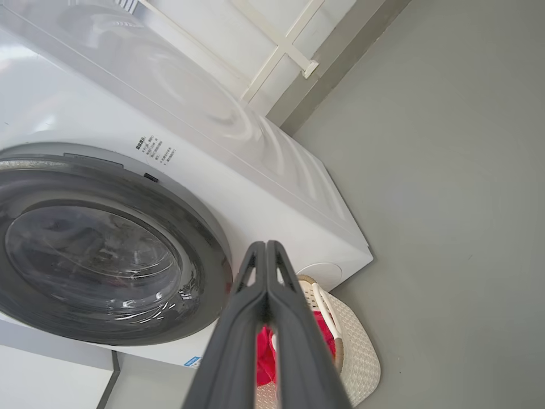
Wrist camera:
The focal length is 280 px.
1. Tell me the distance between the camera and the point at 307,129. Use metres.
1.082
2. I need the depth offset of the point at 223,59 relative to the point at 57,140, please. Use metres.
0.769
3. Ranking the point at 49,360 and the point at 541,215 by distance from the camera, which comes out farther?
point at 49,360
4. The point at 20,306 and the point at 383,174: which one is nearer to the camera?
point at 20,306
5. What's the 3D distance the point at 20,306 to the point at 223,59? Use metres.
1.036
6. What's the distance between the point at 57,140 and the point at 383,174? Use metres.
0.627
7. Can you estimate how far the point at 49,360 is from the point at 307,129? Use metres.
1.685
